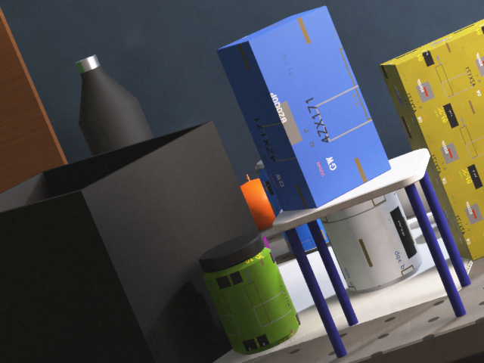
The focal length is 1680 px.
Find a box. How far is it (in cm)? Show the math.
Position in the image: (304, 110)
Endpoints: (270, 26), (340, 195)
Apparent size = √((340 - 270)² + (195 - 26)²) = 183 px
Physical size ≈ 16.6 cm
Distance from the camera = focal length × physical size / apparent size = 1680 × 16.6 / 183 = 152.4 cm
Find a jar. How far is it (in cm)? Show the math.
Position in the image: (249, 294)
Endpoints: (227, 241), (271, 347)
Apparent size = √((271 - 227)² + (347 - 241)²) = 115 px
Physical size ≈ 11.7 cm
Distance from the camera = focal length × physical size / apparent size = 1680 × 11.7 / 115 = 170.9 cm
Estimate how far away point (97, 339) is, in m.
1.711
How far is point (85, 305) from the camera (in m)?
1.704
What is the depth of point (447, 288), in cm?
151.1
